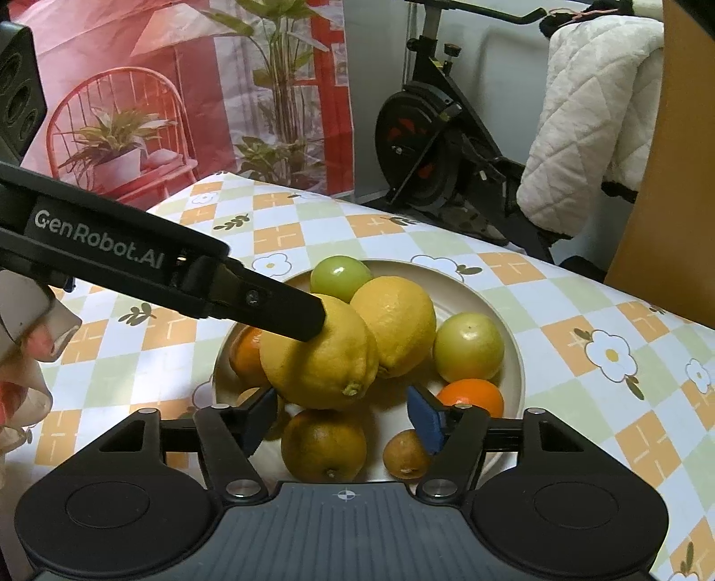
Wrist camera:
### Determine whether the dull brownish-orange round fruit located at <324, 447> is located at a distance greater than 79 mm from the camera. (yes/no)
yes

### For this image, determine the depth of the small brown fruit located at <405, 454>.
153 mm

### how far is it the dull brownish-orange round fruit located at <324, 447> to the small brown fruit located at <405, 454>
45 mm

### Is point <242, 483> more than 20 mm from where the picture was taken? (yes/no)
yes

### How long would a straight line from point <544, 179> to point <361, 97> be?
977 mm

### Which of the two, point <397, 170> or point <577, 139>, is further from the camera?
point <397, 170>

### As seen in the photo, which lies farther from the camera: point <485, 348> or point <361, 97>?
point <361, 97>

